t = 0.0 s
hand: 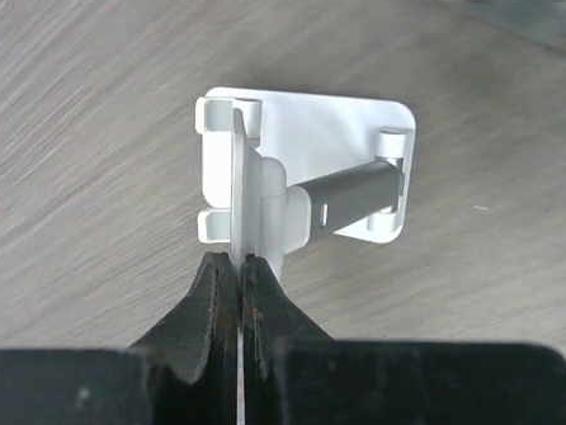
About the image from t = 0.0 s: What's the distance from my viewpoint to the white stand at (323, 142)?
266 mm

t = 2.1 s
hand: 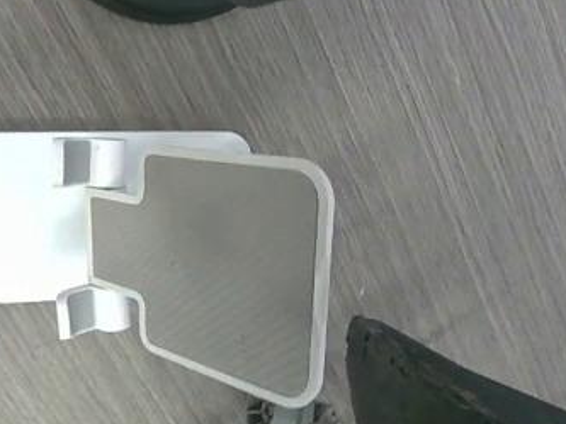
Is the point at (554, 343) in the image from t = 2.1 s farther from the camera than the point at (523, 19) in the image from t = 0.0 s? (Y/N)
Y

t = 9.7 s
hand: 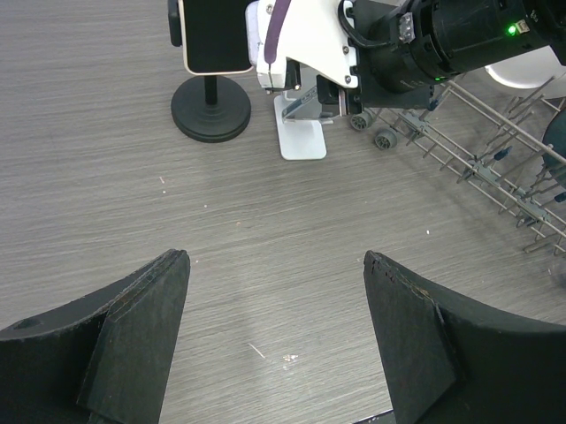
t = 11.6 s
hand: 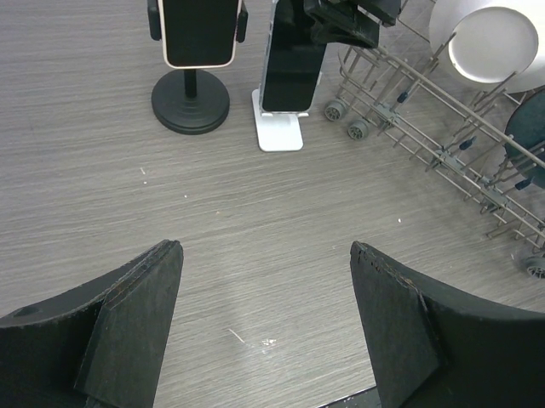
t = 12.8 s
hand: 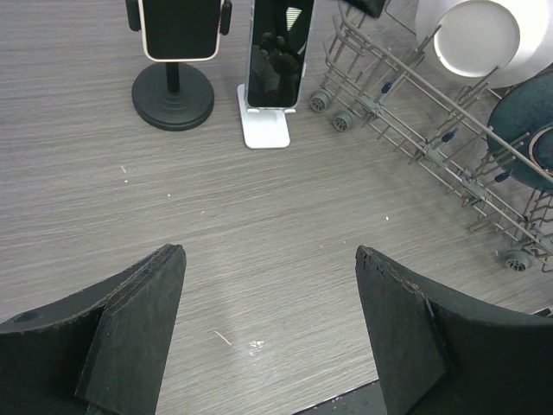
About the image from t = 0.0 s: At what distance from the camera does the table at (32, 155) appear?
345 mm

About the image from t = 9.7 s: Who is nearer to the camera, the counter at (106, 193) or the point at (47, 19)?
the counter at (106, 193)

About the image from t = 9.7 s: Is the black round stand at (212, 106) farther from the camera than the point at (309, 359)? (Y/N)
Y

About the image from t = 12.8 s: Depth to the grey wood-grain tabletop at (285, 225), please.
453 mm

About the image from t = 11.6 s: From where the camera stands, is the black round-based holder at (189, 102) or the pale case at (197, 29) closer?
the pale case

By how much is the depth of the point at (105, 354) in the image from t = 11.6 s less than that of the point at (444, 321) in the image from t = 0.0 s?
191 mm

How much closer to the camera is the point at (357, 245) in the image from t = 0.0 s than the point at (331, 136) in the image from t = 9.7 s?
239 mm

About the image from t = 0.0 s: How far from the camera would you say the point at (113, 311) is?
347 mm

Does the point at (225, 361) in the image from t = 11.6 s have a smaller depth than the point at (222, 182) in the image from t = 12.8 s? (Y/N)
Y

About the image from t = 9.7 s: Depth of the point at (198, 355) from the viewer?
380 mm

